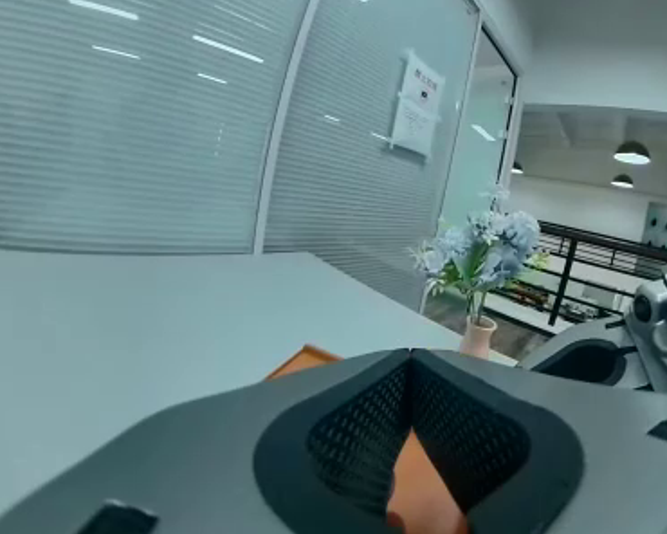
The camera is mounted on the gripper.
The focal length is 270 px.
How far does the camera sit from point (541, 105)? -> It's about 169.9 centimetres away.
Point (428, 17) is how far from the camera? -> 97.8 centimetres.
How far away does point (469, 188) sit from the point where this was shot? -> It's roughly 177.3 centimetres from the lens.
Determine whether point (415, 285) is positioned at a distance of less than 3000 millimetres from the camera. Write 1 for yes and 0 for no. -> 1
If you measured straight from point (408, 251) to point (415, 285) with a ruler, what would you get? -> Estimated: 27.1 centimetres.
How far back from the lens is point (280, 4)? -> Maybe 68.1 centimetres.
